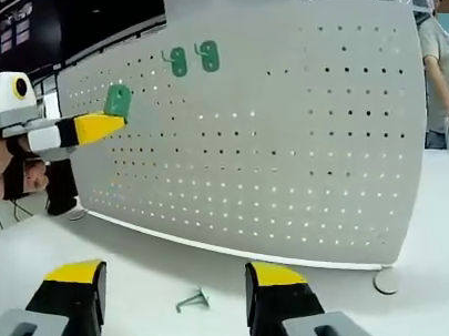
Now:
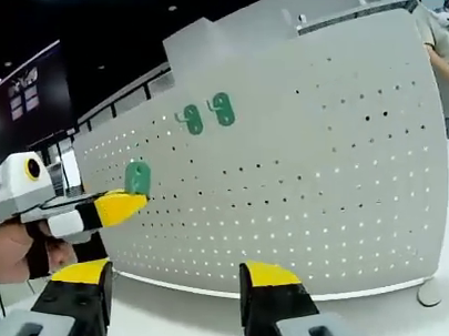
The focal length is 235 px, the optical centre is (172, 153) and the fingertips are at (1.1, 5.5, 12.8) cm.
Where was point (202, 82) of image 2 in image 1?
[193, 28]
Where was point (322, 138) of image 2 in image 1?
[301, 99]
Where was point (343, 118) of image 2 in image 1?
[324, 85]
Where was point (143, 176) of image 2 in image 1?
[123, 99]
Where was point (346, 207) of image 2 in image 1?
[315, 172]
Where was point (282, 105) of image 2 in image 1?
[267, 62]
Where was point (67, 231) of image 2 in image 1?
[45, 145]
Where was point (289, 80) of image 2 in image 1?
[278, 40]
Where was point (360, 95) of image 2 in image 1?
[346, 68]
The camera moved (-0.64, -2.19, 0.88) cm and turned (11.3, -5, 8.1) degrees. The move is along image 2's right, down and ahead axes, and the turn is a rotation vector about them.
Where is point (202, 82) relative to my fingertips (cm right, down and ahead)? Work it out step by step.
In image 1: (193, 28)
Lens distortion: too large to triangulate
Depth by eye: about 32.0 cm
Right of the camera: about 4.3 cm
Down from the camera: about -10.1 cm
Offset = (right, down, depth) - fingertips = (4.3, -10.1, 32.0) - (1.1, 5.5, 12.8) = (3.2, -15.6, 19.2) cm
Between the fingers? no
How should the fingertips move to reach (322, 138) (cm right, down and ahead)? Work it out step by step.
In image 1: (301, 99)
Lens distortion: too large to triangulate
Depth by eye: about 23.8 cm
Right of the camera: about 17.8 cm
Down from the camera: about -1.9 cm
Offset = (right, down, depth) - fingertips = (17.8, -1.9, 23.8) - (1.1, 5.5, 12.8) = (16.7, -7.4, 11.0) cm
Between the fingers? no
